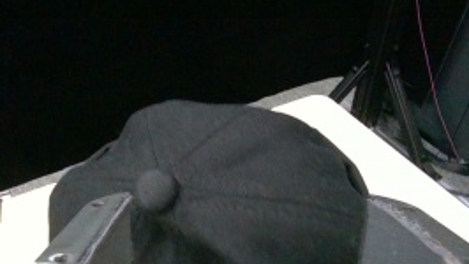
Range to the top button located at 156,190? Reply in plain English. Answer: The depth of the top button located at 156,190 is 13.9 centimetres.
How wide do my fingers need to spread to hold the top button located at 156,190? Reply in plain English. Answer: The top button located at 156,190 is roughly 1.5 centimetres across.
